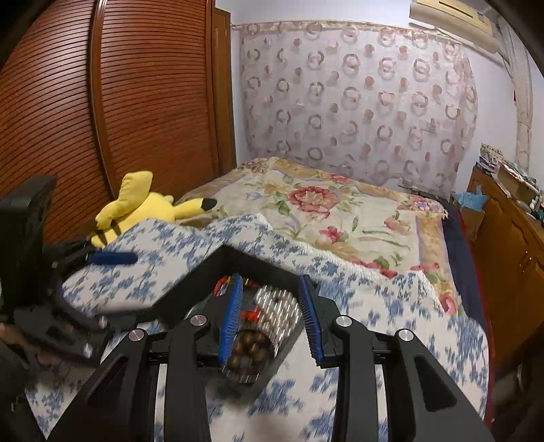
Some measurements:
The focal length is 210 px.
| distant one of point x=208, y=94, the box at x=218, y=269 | point x=208, y=94 |
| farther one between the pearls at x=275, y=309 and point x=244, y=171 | point x=244, y=171 |
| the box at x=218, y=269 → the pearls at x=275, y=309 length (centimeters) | 8.9 |
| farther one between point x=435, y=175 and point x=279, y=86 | point x=279, y=86 |
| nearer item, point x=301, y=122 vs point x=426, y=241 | point x=426, y=241 |
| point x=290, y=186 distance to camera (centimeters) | 117.5 |
